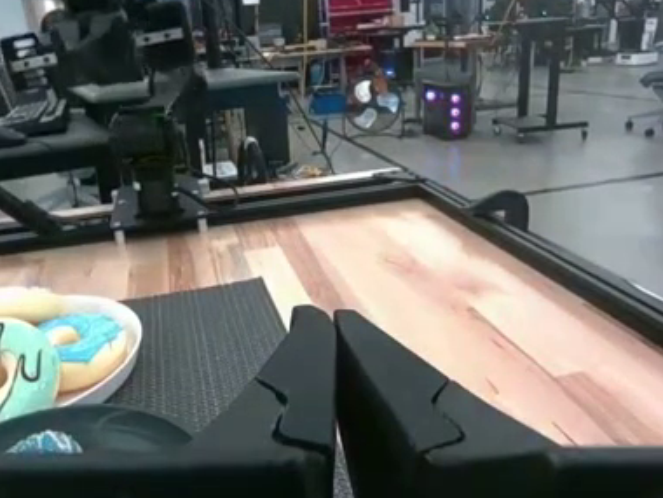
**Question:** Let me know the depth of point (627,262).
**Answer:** 2.58 m

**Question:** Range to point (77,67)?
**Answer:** 0.48 m

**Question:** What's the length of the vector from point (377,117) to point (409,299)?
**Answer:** 3.86 m

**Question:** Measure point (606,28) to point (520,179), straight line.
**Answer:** 1.78 m

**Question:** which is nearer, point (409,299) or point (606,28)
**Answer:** point (409,299)

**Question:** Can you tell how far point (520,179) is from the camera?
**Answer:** 3.41 m

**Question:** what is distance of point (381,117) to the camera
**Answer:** 4.23 m

